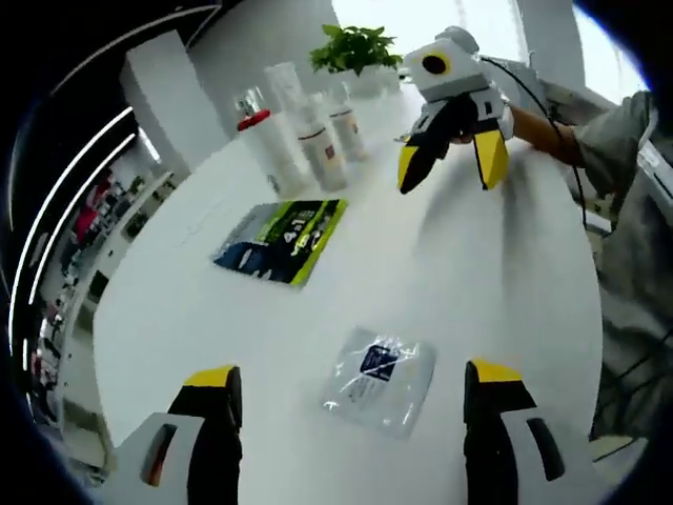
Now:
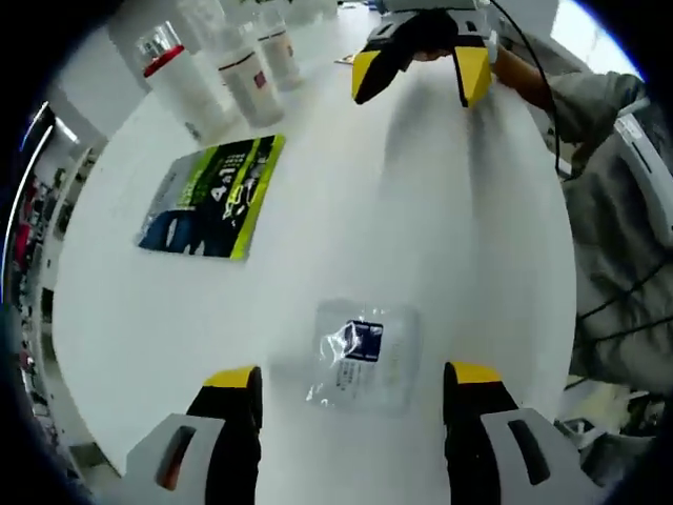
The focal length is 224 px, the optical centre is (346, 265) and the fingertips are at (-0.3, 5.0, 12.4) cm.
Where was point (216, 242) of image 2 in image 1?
[281, 271]
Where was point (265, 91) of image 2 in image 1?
[334, 162]
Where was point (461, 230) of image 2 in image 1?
[485, 284]
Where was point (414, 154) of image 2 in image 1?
[451, 223]
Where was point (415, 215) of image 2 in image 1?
[444, 270]
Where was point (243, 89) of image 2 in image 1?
[316, 159]
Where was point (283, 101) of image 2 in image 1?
[349, 172]
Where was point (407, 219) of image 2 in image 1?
[436, 273]
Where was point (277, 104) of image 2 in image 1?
[343, 175]
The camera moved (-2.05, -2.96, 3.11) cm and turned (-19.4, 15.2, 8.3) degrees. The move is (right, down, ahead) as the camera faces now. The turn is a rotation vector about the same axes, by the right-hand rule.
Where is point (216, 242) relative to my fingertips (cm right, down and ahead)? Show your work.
Same point in image 1: (281, 271)
Lens distortion: too large to triangulate
Estimated depth ≈ 14.7 cm
Right of the camera ≈ -9.8 cm
Down from the camera ≈ -1.8 cm
From the fingertips = (right, down, depth) - fingertips = (-9.8, -1.8, 14.7) - (-0.3, 5.0, 12.4) = (-9.5, -6.8, 2.3) cm
Would closing now pinch that exact spot? no
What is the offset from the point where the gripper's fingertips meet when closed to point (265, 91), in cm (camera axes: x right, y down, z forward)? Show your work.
Same point in image 1: (334, 162)
Lens distortion: too large to triangulate
Estimated depth ≈ 14.6 cm
Right of the camera ≈ -7.4 cm
Down from the camera ≈ -15.8 cm
From the fingertips = (right, down, depth) - fingertips = (-7.4, -15.8, 14.6) - (-0.3, 5.0, 12.4) = (-7.1, -20.8, 2.2) cm
Would closing now pinch that exact spot? no
